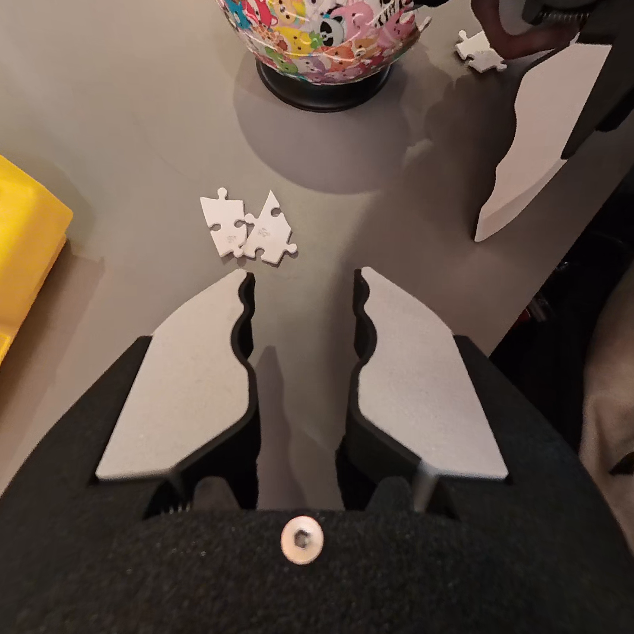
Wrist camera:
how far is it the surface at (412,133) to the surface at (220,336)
approx. 19.1 centimetres

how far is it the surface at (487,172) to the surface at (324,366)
approx. 15.3 centimetres

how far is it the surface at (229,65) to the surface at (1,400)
approx. 23.9 centimetres

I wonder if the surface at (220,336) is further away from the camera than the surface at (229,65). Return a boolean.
false

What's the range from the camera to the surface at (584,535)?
approx. 5.6 centimetres

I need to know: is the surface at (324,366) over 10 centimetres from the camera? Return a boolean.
true

